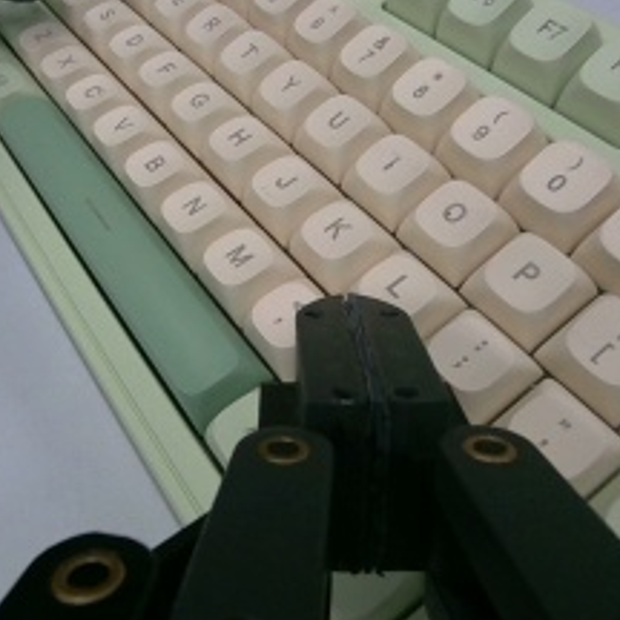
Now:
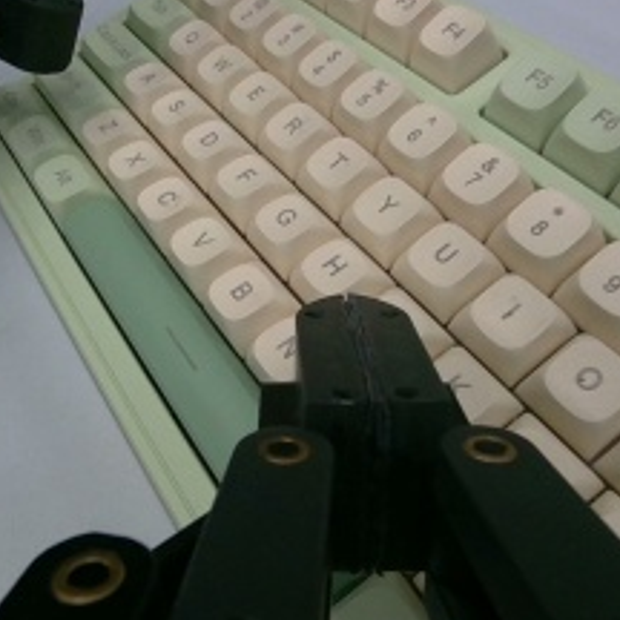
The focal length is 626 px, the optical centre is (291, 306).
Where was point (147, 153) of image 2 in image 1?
[78, 57]
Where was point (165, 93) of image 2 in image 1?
[97, 6]
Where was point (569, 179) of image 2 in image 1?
[456, 56]
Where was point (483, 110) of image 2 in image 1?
[386, 3]
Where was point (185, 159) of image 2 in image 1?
[113, 61]
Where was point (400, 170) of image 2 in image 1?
[306, 58]
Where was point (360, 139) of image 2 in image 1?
[272, 34]
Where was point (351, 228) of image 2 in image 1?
[260, 109]
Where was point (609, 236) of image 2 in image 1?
[487, 100]
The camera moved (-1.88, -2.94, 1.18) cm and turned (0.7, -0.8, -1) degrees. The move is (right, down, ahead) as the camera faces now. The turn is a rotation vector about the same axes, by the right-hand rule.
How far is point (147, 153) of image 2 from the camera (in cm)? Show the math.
Same point in image 1: (78, 57)
Lens distortion: small
Corrected for the turn = (78, 57) rotated by (-0.7, 0.8, 1) degrees = (93, 63)
Shift in y = 63 - 153 = -90 px
Pixels from centre = 63 - 306 = -243 px
Depth = (focal length * move down - pixels from centre * move ahead) / shift = (626 * (-2.94) - (-243) * 1.18) / (-90) = (-1840.44 - (-286.74)) / (-90) = -1553.7 / (-90) = 17.3 cm
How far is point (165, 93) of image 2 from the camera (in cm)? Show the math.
Same point in image 1: (97, 6)
Lens distortion: small
Corrected for the turn = (97, 6) rotated by (-0.7, 0.8, 1) degrees = (113, 13)
Shift in y = 13 - 93 = -80 px
Pixels from centre = 13 - 306 = -293 px
Depth = (focal length * move down - pixels from centre * move ahead) / shift = (626 * (-2.94) - (-293) * 1.18) / (-80) = (-1840.44 - (-345.74)) / (-80) = -1494.7 / (-80) = 18.7 cm
